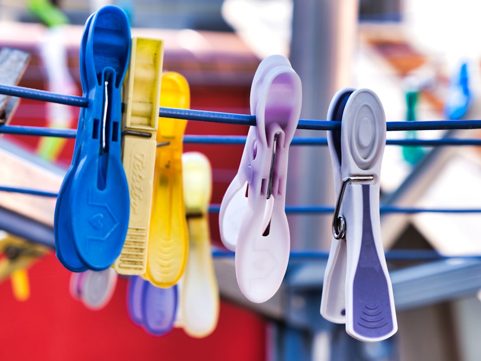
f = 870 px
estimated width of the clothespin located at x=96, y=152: 1.4 centimeters
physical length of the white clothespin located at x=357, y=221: 7.8 centimeters
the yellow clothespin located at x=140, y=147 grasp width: 1.0 centimeters
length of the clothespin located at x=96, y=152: 8.0 centimeters
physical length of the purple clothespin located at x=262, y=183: 7.6 centimeters
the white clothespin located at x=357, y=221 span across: 1.4 centimeters
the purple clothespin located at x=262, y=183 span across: 1.6 centimeters
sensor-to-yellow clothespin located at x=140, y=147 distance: 26.7 centimeters
